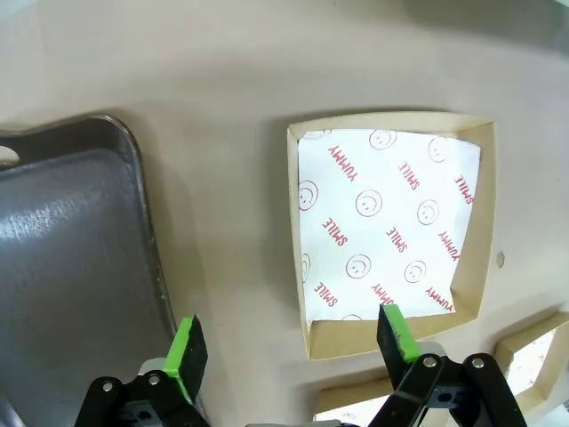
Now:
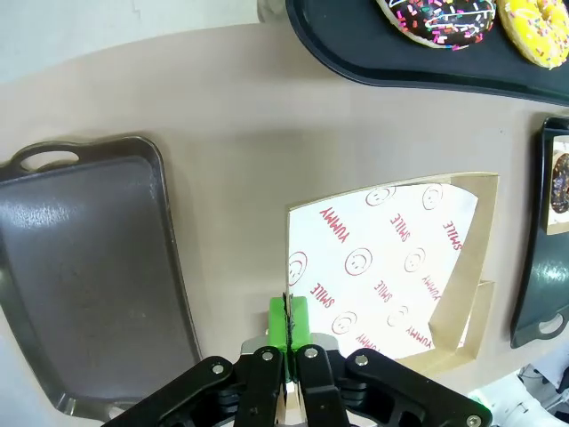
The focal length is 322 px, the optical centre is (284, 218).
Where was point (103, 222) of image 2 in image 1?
[59, 255]
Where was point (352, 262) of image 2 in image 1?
moved
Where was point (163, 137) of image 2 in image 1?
[145, 116]
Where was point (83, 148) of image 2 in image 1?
[17, 139]
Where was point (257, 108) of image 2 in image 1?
[305, 67]
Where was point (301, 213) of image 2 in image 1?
moved
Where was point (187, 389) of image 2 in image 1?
on the gripper
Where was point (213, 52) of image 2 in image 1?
out of view
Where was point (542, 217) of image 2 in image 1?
out of view
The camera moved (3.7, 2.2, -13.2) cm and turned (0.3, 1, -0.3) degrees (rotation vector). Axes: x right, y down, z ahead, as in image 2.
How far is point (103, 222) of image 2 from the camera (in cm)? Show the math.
Same point in image 1: (59, 255)
Lens distortion: too large to triangulate
Estimated depth ≈ 31.8 cm
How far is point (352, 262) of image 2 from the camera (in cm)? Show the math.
Same point in image 1: it moved, so can't triangulate
Estimated depth ≈ 16.9 cm
